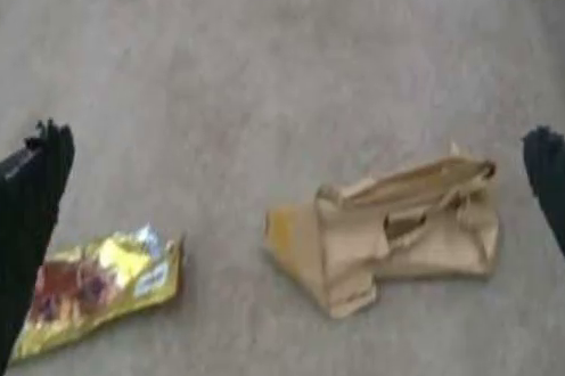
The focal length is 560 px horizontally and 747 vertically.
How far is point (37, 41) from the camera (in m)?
0.725
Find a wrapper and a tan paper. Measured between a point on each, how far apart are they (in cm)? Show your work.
Wrapper: at (123, 274), depth ≈ 47.9 cm
Tan paper: at (423, 222), depth ≈ 41.7 cm
Difference in the image plane ≈ 24.3 cm
Depth difference = 47.9 - 41.7 = 6.2 cm
Total distance = √(difference in the image plane² + depth difference²) = √(24.3² + 6.2²) = 25.1 cm
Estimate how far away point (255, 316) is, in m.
0.439
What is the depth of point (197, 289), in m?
0.465
